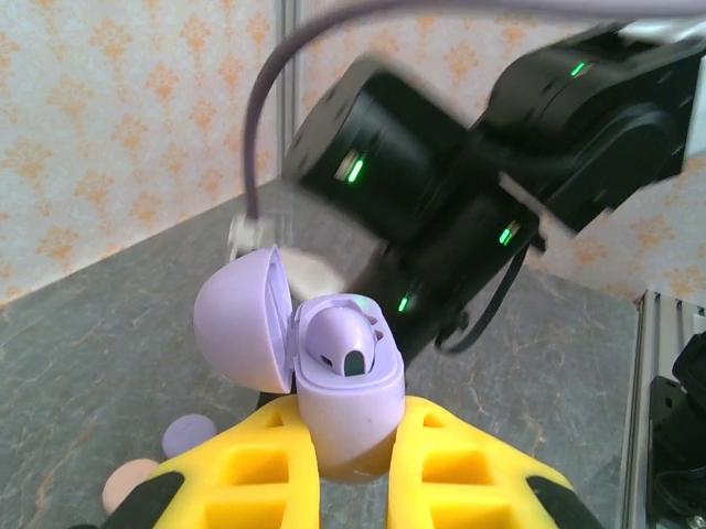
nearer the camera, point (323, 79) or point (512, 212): point (512, 212)
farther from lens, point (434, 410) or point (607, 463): point (607, 463)
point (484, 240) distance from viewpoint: 0.207 m
